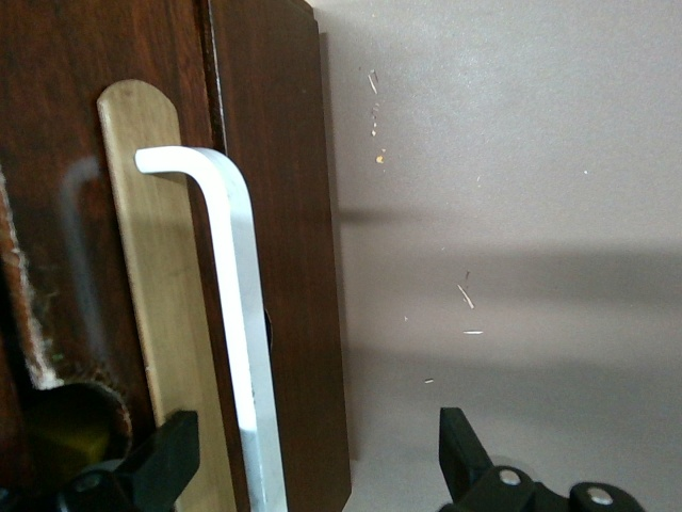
left/right shift for the handle @ (240,321) (cm; count right as positive): -2.1
wrist cam up-down from the gripper's centerline to the handle @ (240,321) (cm; use signs: + is down): -4.7
